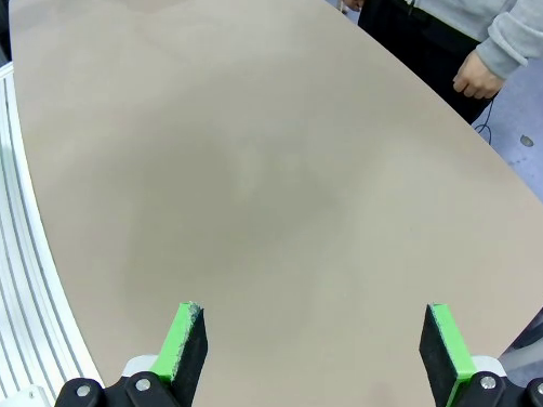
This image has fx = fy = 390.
1. So how far away from us is the point at (120,50) in this picture? Give it in centimetres.
61.8 centimetres
2. Guess how far the point at (288,151) is from the lens. Give it in centimetres.
50.8 centimetres
3. Depth check: is the point at (270,122) in front of the point at (450,277) from the camera's point of view?
no
4. So how far away from us is the point at (160,42) in this picture? Give it in centimetres.
62.5 centimetres
